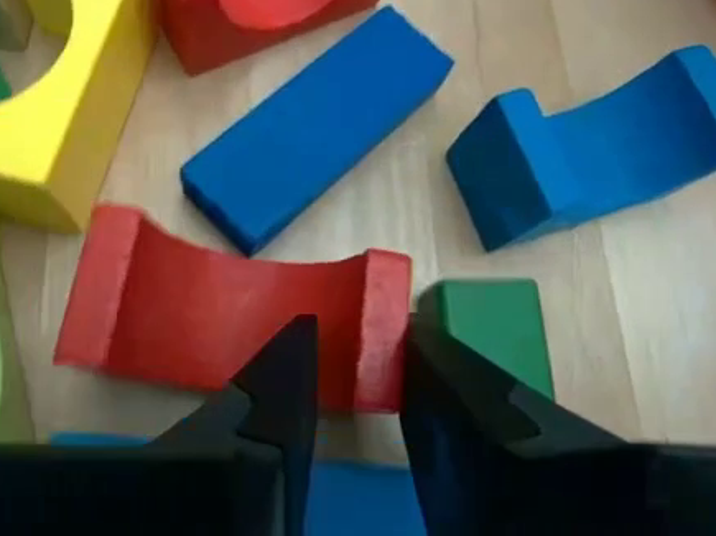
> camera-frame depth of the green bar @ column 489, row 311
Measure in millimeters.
113 millimetres
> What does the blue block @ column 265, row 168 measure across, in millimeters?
24 millimetres
